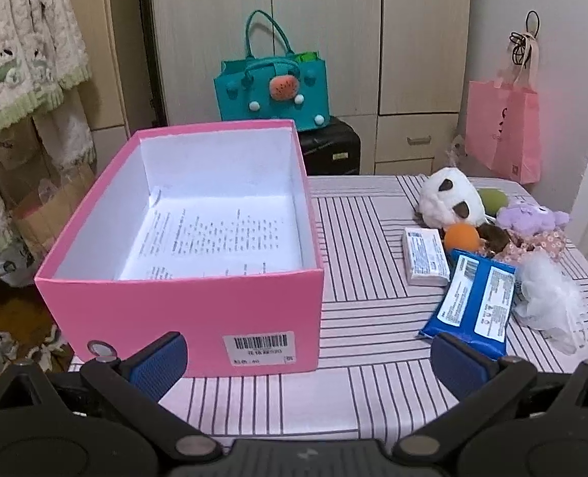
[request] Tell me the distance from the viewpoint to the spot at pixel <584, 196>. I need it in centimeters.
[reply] 78.0
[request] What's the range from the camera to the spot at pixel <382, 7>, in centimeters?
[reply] 103.7
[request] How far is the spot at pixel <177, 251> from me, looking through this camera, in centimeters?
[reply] 42.5
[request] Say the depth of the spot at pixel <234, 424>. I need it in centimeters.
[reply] 25.7
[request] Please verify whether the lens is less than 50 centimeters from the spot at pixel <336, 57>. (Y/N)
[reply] N
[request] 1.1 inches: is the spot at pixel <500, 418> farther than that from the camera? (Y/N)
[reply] Y
